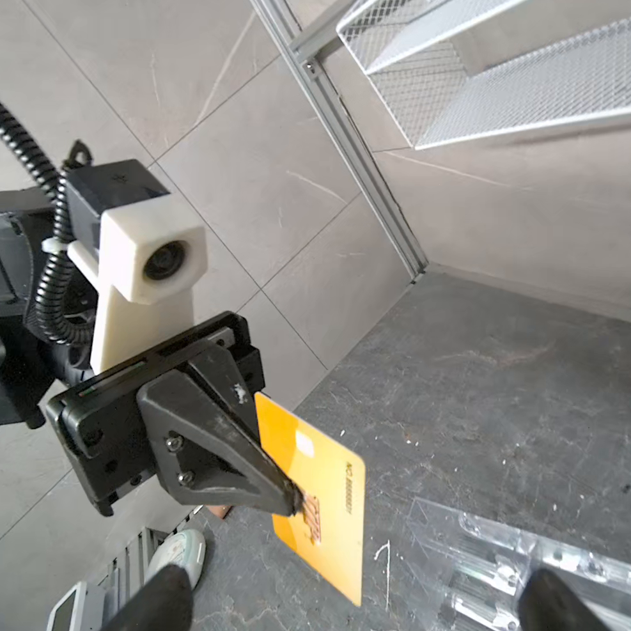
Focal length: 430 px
hmm, the gold card near (x=317, y=461)... left of my hand or right? left
how much further forward from the fingertips to the gold card near (x=317, y=461)
Measure in cm. Just the number. 5.3
